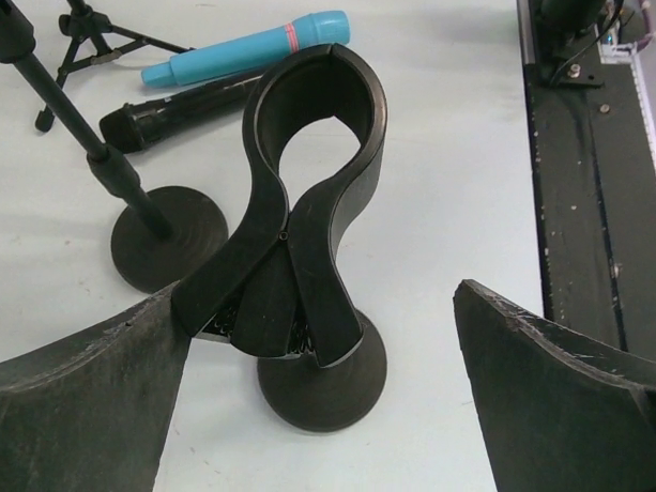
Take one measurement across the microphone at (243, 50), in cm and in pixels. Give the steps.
Real size ≈ 23.3 cm
Opposite edges: (143, 78), (347, 23)
Apparent size = √((347 − 143)² + (78 − 23)²) = 211 px
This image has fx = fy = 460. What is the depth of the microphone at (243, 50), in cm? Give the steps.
Depth = focal length × real size ÷ apparent size = 460 × 23.3 ÷ 211 = 50.8 cm
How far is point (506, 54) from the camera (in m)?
0.535
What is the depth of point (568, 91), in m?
0.507
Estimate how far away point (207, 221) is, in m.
0.440
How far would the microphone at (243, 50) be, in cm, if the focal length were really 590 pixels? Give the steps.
Depth = focal length × real size ÷ apparent size = 590 × 23.3 ÷ 211 = 65.2 cm
